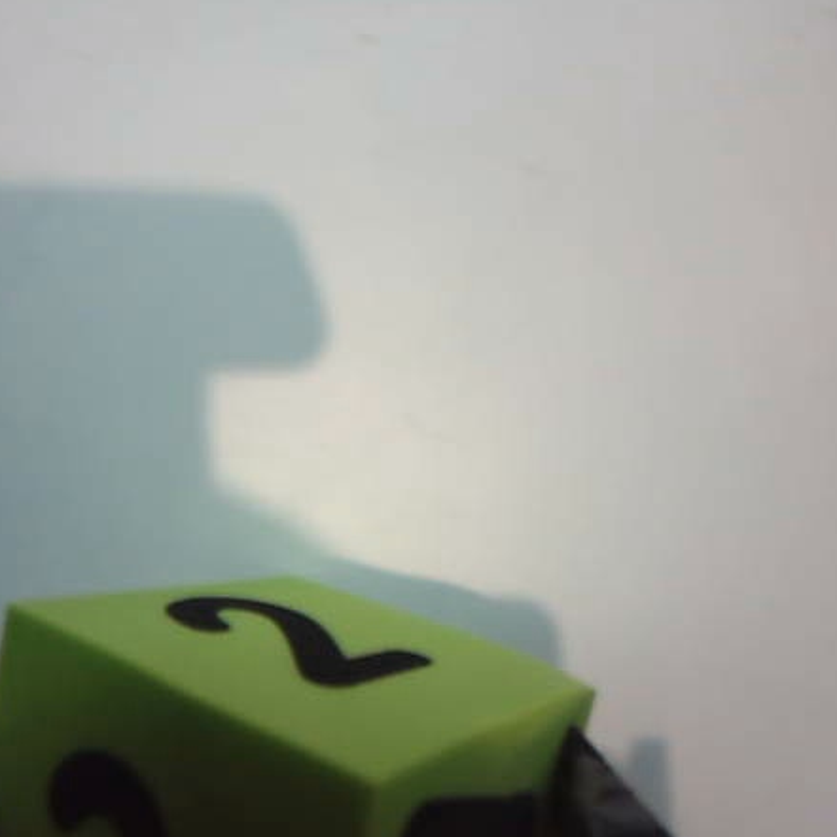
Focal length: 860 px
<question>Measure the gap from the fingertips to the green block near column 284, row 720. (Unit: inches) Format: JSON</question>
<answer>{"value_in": 1.1}</answer>
